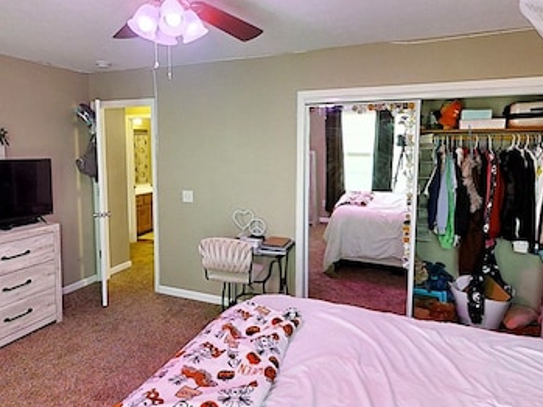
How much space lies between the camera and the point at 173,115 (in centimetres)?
364

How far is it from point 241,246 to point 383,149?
6.59ft

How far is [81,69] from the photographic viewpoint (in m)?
3.66

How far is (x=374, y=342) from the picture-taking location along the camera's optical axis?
1771 mm

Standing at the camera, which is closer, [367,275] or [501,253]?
[501,253]

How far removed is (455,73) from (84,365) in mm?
3313

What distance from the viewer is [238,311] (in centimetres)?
201

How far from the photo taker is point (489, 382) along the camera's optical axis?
5.01 feet

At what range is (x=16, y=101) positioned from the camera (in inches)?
126

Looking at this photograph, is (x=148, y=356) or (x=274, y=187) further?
(x=274, y=187)

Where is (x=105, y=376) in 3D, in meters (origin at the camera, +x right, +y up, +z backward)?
(-1.09, -1.12, -2.52)

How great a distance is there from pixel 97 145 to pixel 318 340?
8.78 ft

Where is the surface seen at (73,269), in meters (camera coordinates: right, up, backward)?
(-2.06, -0.68, -3.95)

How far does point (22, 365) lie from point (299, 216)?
90.6 inches

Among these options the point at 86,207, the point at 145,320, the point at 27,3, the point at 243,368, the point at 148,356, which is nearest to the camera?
the point at 243,368

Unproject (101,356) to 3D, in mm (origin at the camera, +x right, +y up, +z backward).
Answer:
(-1212, -1081, -2749)

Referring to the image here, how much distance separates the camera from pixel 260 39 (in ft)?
9.12

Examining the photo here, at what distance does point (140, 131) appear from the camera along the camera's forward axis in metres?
6.14

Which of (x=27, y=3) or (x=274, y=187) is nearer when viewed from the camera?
(x=27, y=3)

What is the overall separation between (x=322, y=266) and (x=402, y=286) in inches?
32.7

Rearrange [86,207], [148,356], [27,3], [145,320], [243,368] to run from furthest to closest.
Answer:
[86,207] > [145,320] > [148,356] > [27,3] > [243,368]

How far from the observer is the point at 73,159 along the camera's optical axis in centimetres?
383

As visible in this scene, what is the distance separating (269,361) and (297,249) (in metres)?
1.89
